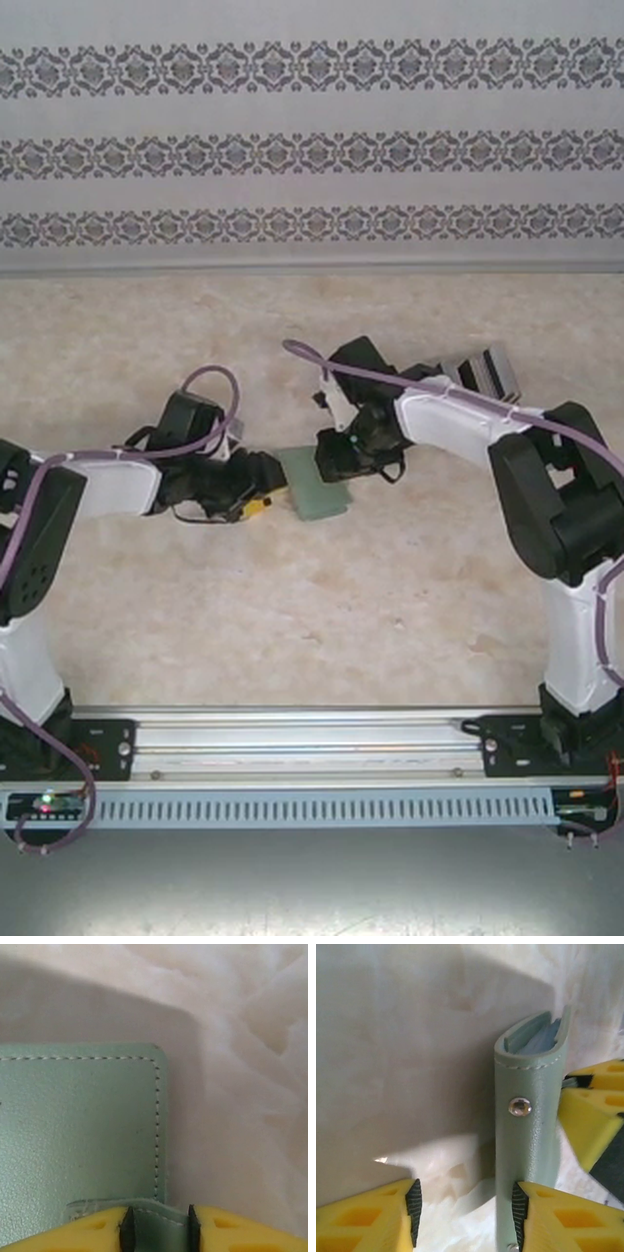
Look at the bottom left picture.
Input: How much up-down offset separates the card holder at column 25, row 1148 from the TCP's approach line in the tool frame? A rough figure will do.
Output: That's 18 mm up, gripper frame.
Input: Which side of the fingers is the card holder at column 25, row 1148 on, and how far over? A rough figure will do.
Output: For the card holder at column 25, row 1148: 36 mm left.
Input: How much further along its pointing direction must the tool tip go to reach the level of the card holder at column 25, row 1148? A rough figure will do.
Output: 9 mm.
